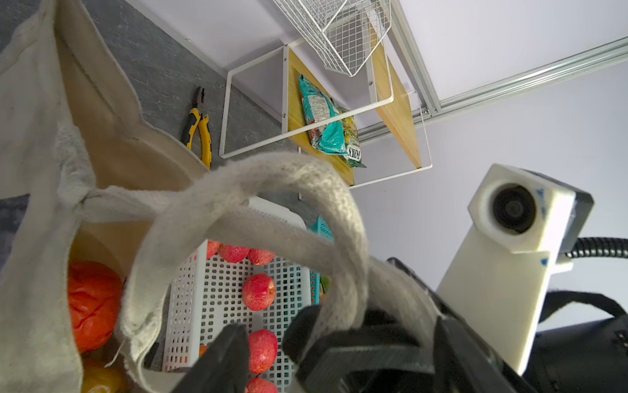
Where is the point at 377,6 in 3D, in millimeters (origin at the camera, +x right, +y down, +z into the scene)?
(118, -329, 546)

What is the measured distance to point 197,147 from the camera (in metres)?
0.593

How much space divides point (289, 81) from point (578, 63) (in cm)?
71.7

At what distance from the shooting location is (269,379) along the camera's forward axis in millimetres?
604

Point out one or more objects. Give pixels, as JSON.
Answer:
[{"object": "shelf rack", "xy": [253, 142]}]

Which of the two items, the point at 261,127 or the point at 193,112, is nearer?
the point at 193,112

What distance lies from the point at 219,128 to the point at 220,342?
619 mm

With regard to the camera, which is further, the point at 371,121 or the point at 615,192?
the point at 371,121

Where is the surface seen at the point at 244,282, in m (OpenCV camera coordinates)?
(-0.130, 0.149, 0.631)

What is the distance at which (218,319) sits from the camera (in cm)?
56.3

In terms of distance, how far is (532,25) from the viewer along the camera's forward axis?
61.7 centimetres

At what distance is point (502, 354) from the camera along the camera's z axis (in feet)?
0.469

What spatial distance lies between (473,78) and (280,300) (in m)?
0.685

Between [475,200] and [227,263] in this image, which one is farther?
[227,263]

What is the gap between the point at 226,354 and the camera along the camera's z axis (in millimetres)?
81

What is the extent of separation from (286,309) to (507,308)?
1.732 feet

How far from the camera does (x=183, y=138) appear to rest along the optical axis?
56.8cm

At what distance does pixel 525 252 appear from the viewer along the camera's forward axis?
13.8cm
